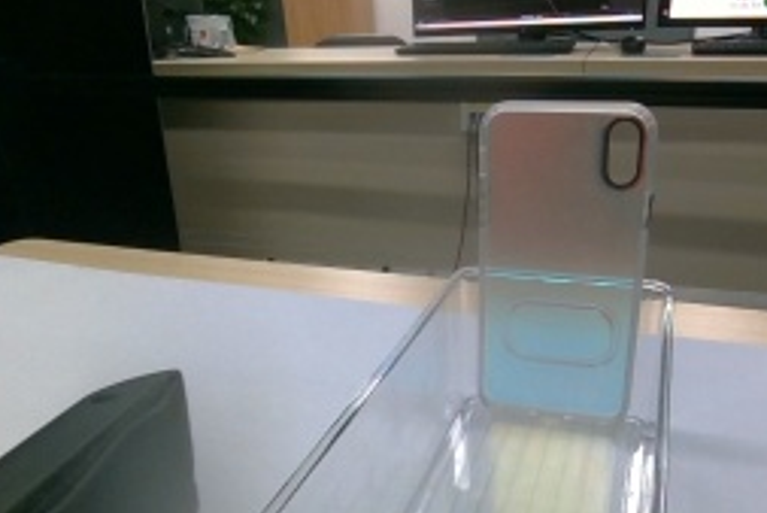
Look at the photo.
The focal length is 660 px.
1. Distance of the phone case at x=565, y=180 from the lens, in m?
0.283 m
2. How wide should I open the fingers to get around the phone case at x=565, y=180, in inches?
2.9 in
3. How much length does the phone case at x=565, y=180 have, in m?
0.143 m
